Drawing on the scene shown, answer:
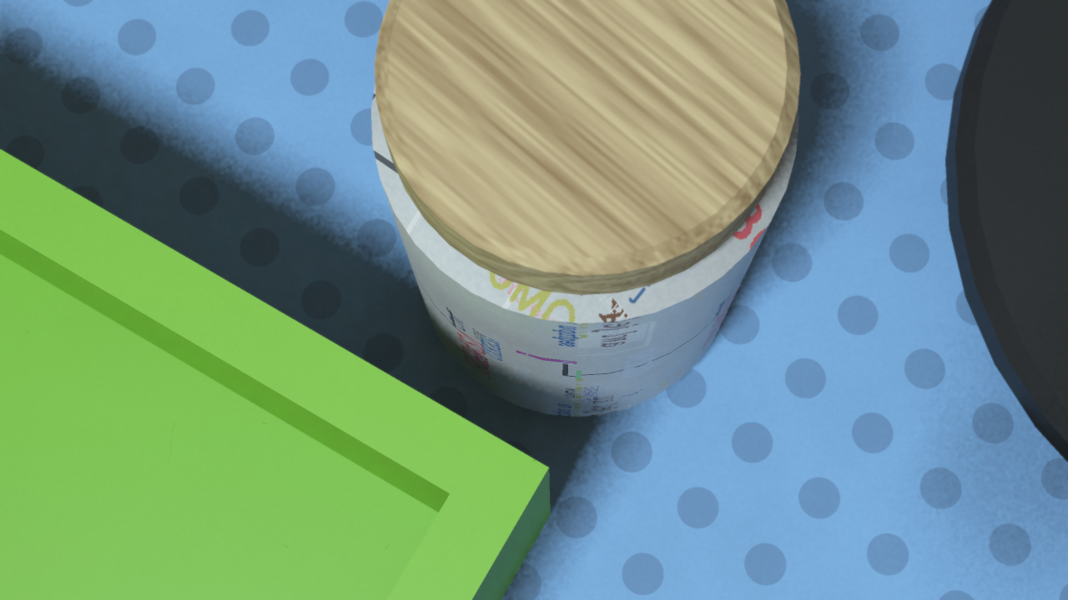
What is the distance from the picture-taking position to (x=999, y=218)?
12.02 inches

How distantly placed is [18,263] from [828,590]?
6.51 inches

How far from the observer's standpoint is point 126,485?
12.11 inches

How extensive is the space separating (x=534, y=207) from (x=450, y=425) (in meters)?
0.045

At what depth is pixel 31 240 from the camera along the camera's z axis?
0.799 ft

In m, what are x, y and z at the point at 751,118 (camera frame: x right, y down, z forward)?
(0.028, -0.023, 0.208)

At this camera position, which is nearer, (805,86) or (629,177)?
(629,177)

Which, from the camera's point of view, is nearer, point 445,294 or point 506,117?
point 506,117

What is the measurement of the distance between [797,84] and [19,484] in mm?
175

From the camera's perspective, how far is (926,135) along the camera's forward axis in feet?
1.062

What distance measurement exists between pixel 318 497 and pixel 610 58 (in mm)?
128

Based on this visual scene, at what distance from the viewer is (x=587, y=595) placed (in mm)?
305

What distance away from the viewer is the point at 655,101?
209mm

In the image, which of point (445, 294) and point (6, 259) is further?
point (6, 259)

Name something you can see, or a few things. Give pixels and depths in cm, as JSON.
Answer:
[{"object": "jar", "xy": [583, 181], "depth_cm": 20.6}]

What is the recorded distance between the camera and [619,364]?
0.257 meters

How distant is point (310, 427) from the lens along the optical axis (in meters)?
0.278

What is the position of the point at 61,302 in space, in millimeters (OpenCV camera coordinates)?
(-91, 1, 315)
